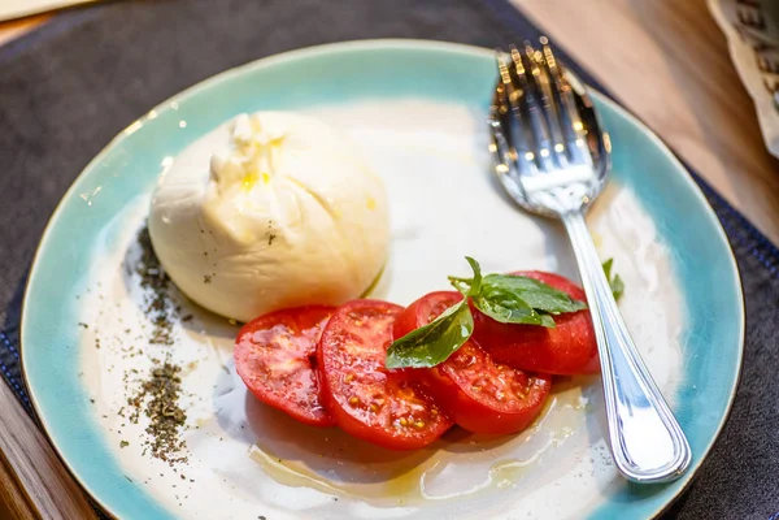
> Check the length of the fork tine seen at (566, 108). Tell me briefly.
Best guess, 5.4 centimetres.
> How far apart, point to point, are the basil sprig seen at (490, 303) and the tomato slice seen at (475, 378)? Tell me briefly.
Around 2.7 centimetres, point to point.
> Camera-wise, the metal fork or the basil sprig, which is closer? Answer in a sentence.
The basil sprig sits closer.
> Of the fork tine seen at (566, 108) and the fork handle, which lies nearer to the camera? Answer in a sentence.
It's the fork handle.
